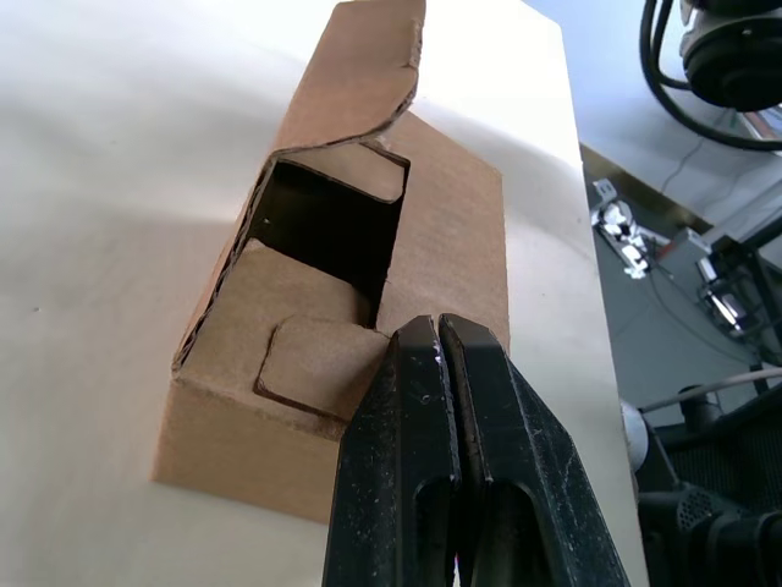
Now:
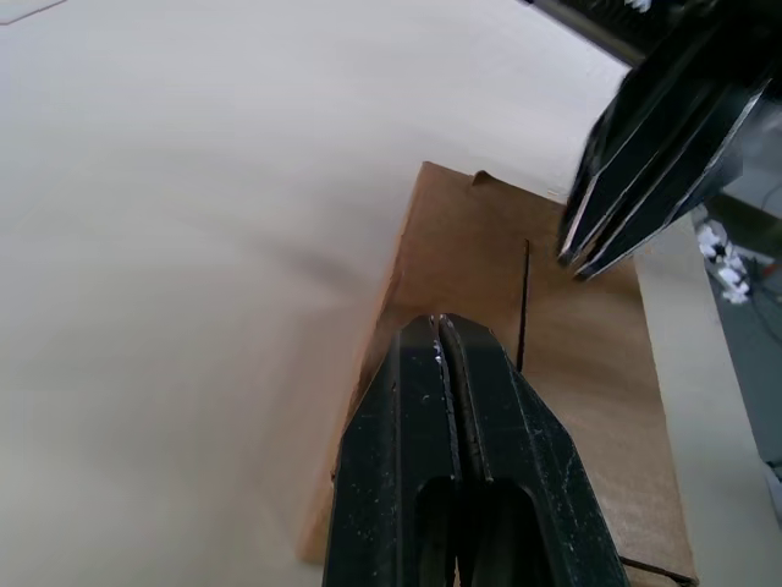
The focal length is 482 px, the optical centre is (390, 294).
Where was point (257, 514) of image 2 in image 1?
[106, 435]
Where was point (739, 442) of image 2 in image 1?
[601, 379]
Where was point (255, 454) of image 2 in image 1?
[110, 378]
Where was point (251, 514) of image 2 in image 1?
[99, 435]
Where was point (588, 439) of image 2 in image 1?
hidden
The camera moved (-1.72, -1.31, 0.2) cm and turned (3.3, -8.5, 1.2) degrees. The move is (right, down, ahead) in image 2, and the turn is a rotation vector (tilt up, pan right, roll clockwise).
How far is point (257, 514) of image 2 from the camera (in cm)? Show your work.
In image 1: (106, 435)
Lens distortion: small
With the camera's turn undone = (106, 435) rotated by (-3.3, 8.5, -1.2) degrees = (194, 459)
Parallax in x = 194 − 257 = -63 px
Pixels from centre = 194 − 390 = -196 px
Depth = (focal length × move right − pixels from centre × move ahead) ÷ parallax = (482 × (-1.72) − (-196) × 0.2) ÷ (-63) = (-829.04 − (-39.2)) ÷ (-63) = -789.84 ÷ (-63) = 12.5 cm
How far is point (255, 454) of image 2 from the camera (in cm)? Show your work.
In image 1: (110, 378)
Lens distortion: small
With the camera's turn undone = (110, 378) rotated by (-3.3, 8.5, -1.2) degrees = (198, 405)
Parallax in x = 198 − 255 = -57 px
Pixels from centre = 198 − 390 = -192 px
Depth = (focal length × move right − pixels from centre × move ahead) ÷ parallax = (482 × (-1.72) − (-192) × 0.2) ÷ (-57) = (-829.04 − (-38.4)) ÷ (-57) = -790.64 ÷ (-57) = 13.9 cm
